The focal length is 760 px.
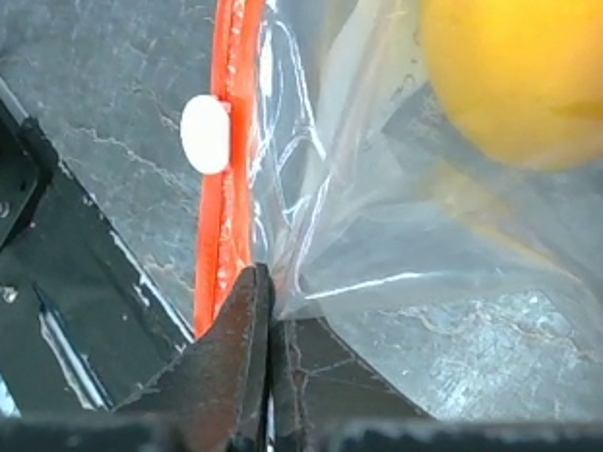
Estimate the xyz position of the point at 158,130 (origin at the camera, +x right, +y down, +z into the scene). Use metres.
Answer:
(-0.075, -0.049, 0.389)

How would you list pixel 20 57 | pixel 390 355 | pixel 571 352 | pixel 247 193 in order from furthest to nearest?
pixel 20 57, pixel 390 355, pixel 571 352, pixel 247 193

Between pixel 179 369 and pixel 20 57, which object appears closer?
pixel 179 369

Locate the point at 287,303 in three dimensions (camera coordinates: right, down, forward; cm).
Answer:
(-0.2, 1.2, 12.3)

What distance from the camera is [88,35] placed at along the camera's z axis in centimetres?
44.2

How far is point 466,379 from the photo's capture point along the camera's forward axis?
269 mm

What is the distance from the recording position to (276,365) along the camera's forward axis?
9.8cm

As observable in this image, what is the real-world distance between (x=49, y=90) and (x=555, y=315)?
0.33 meters

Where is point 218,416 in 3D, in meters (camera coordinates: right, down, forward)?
(-0.009, 0.020, 0.079)

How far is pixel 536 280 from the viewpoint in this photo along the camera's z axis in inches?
10.05

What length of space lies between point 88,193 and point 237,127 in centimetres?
29.5

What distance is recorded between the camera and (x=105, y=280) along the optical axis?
39.4 centimetres

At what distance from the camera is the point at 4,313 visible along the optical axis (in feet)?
1.45

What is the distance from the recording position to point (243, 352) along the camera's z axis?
99 mm

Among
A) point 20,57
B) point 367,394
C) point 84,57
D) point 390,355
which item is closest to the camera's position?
point 367,394

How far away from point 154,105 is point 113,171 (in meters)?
0.04

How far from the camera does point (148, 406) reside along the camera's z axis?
81mm

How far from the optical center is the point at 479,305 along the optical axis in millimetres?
270

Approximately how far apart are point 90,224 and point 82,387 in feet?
0.28

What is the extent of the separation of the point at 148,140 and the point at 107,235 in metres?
0.06

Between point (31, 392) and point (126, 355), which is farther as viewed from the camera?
point (31, 392)

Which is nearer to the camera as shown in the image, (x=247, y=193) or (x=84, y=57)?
(x=247, y=193)
